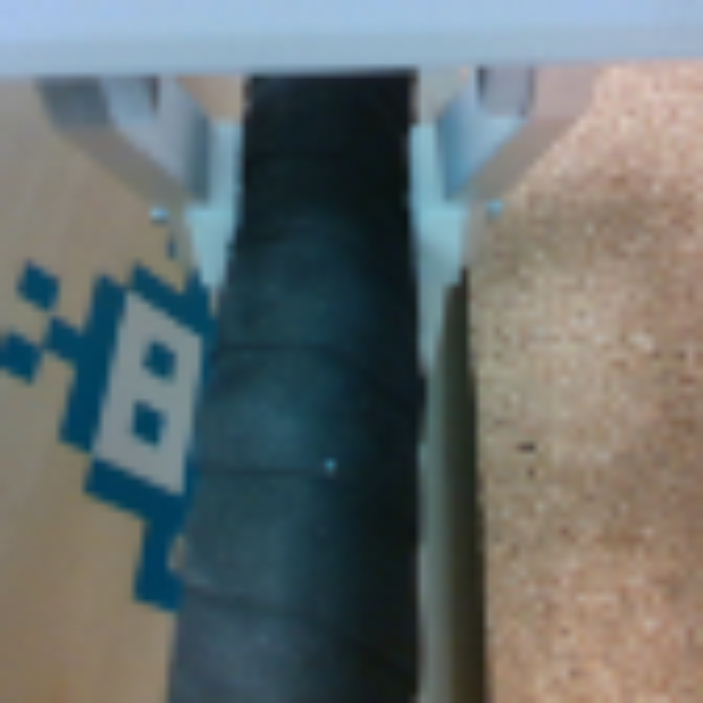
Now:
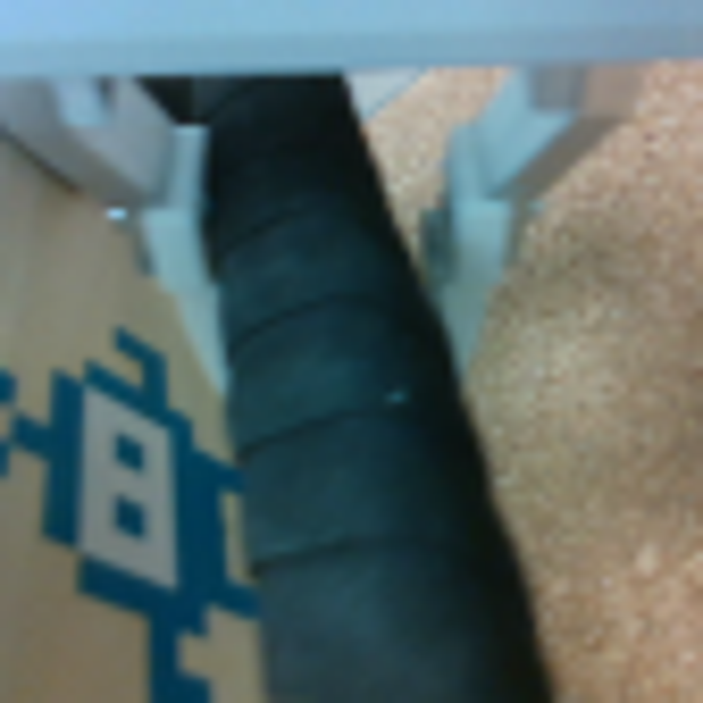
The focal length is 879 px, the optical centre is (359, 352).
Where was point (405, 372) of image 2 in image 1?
moved
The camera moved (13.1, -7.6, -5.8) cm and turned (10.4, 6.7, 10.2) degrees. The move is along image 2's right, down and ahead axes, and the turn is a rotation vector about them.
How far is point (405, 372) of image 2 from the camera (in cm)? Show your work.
In image 1: it moved, so can't triangulate
Depth by eye ≈ 11.9 cm
